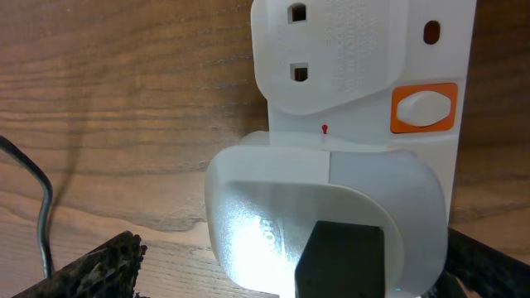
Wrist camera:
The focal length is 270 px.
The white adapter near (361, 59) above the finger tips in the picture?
yes
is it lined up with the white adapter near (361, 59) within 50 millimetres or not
no
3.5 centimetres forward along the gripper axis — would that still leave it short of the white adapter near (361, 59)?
no
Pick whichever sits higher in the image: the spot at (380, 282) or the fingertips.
the fingertips
